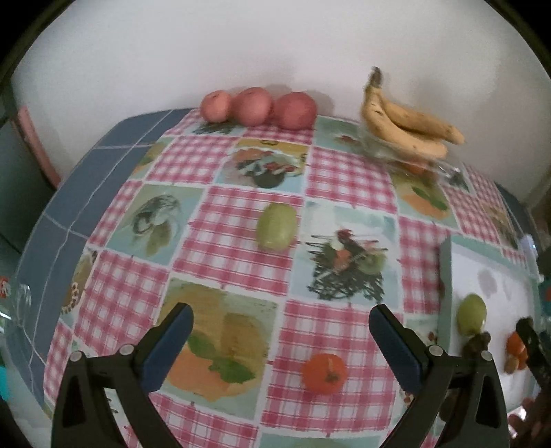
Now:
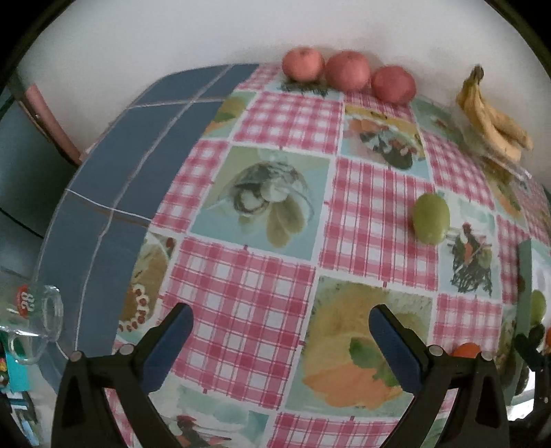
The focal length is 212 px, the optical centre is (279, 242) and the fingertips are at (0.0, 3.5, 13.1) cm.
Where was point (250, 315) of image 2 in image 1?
[127, 303]
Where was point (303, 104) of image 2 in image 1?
[203, 144]
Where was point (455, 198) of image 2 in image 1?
[330, 206]
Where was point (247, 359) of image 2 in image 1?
[122, 335]
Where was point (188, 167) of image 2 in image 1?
[115, 201]
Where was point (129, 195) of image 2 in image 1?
[79, 221]
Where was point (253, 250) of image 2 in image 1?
[135, 258]
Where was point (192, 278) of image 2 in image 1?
[101, 277]
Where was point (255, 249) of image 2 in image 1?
[136, 258]
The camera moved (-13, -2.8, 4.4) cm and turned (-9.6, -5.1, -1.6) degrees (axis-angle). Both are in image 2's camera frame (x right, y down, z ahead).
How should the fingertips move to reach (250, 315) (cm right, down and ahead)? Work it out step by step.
In image 1: (127, 303)
Lens distortion: too large to triangulate
Depth by eye ≈ 16.2 cm
Right of the camera ≈ -2.3 cm
Down from the camera ≈ 5.8 cm
Offset = (right, down, depth) − fingertips = (-2.3, 5.8, 16.2) − (0.0, 3.5, 13.1) = (-2.3, 2.3, 3.1) cm
Is that point where the fingertips would close? no
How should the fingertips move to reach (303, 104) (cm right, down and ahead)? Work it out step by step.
In image 1: (203, 144)
Lens distortion: too large to triangulate
Depth by eye ≈ 25.2 cm
Right of the camera ≈ 3.5 cm
Down from the camera ≈ -19.4 cm
Offset = (right, down, depth) − fingertips = (3.5, -19.4, 25.2) − (0.0, 3.5, 13.1) = (3.5, -22.9, 12.1) cm
Is that point where the fingertips would close? no
